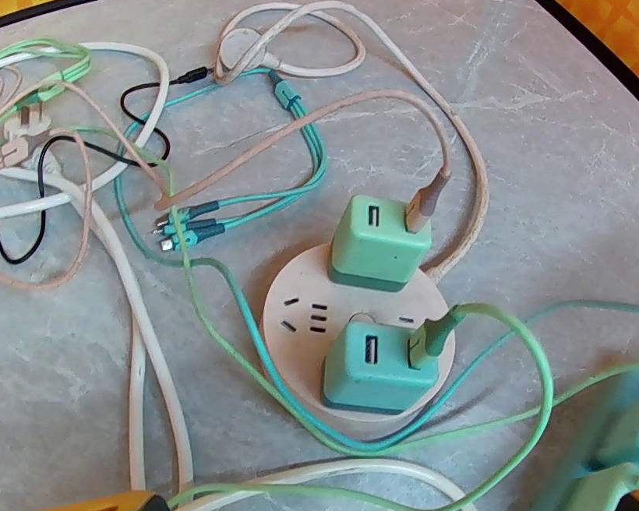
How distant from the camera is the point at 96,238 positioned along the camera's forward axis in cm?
28.7

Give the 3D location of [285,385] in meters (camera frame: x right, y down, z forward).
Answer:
(-0.017, 0.063, 0.247)

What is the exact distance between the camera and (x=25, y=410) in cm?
22.6

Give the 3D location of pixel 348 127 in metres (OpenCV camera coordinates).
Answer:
(0.021, -0.094, 0.380)

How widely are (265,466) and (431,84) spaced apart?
1.118ft

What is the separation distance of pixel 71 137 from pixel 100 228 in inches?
2.87

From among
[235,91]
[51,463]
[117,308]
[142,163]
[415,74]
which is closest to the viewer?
[51,463]

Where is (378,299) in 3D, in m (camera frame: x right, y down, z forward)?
(0.031, 0.023, 0.272)

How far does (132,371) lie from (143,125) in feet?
0.569

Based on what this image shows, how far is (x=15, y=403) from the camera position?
227mm

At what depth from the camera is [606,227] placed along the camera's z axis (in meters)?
0.384

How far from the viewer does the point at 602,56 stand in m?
0.624

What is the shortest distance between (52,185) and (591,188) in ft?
1.365

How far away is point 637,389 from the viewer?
272mm

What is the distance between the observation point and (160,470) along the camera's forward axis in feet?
0.748

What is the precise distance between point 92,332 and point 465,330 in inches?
8.44

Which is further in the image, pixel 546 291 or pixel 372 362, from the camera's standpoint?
pixel 546 291

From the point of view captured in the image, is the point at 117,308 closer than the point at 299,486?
No

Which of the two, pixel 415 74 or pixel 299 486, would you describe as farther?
pixel 415 74

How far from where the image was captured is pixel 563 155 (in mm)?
422

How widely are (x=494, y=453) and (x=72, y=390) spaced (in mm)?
228

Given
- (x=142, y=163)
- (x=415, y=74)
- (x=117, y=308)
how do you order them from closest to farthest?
(x=117, y=308) < (x=142, y=163) < (x=415, y=74)

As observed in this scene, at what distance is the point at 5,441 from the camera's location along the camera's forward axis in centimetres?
21.5
